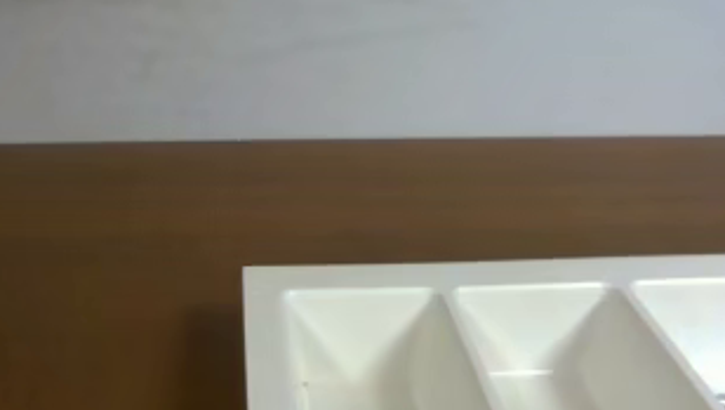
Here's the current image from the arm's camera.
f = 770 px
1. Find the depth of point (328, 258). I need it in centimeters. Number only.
46.9
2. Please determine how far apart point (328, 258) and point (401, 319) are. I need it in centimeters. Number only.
11.3
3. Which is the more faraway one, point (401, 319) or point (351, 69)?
point (351, 69)
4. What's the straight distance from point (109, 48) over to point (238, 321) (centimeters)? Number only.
27.2
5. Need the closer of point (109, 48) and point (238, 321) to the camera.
point (238, 321)
